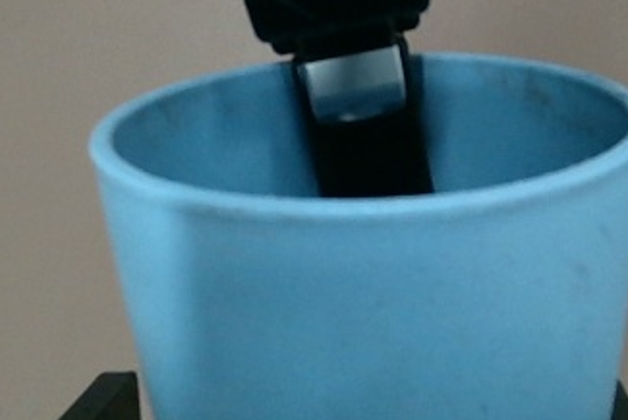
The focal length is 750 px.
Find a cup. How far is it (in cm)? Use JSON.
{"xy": [381, 376], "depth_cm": 9.4}
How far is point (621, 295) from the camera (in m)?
0.112
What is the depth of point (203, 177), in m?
0.146
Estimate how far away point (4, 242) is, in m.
0.527
